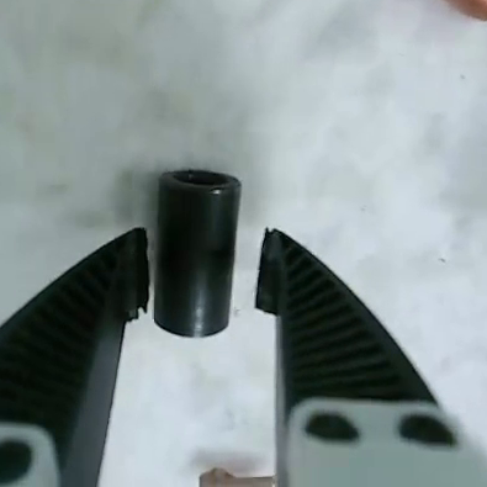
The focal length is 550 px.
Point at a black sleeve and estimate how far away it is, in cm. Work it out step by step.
Location: (199, 254)
Opposite edges: (188, 337), (200, 171)
Size in the image = √((200 − 188)² + (337 − 171)²) = 166 px
Physical size ≈ 3.6 cm
Distance from the camera = focal length × physical size / size in the image = 550 × 3.6 / 166 = 11.9 cm
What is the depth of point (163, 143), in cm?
11.9
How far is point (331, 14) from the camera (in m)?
0.12
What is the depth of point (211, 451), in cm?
13.6
